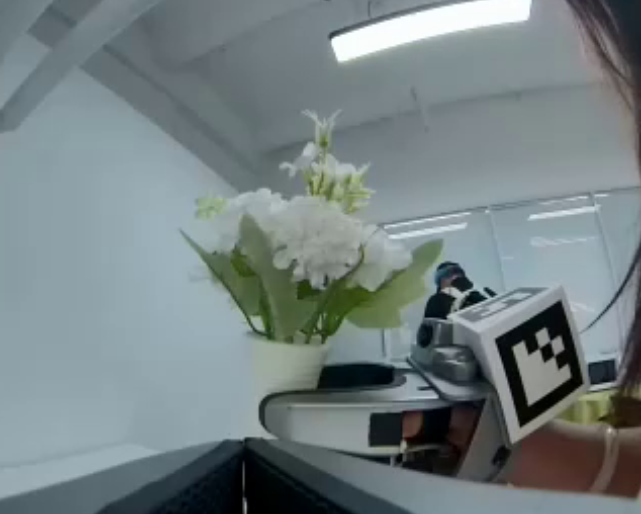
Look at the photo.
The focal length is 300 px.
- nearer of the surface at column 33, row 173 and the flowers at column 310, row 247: the flowers at column 310, row 247
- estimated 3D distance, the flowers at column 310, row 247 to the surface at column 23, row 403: 53.9 cm
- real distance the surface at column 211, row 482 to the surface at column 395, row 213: 146.6 cm
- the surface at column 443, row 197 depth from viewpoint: 180.3 cm
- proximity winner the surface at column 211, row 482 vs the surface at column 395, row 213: the surface at column 211, row 482
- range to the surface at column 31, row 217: 33.6 cm
